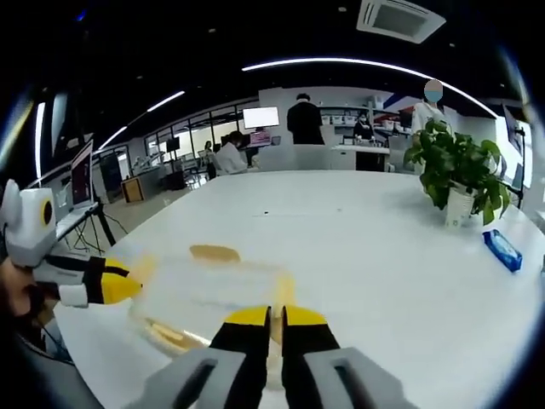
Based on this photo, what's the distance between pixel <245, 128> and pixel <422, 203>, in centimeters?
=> 270.3
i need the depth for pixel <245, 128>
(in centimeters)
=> 257.4
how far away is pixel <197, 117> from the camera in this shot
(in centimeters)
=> 455.8
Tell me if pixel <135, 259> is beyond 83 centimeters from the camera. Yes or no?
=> No.
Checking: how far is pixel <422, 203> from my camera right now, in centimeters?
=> 48.1
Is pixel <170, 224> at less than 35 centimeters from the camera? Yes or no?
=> No.
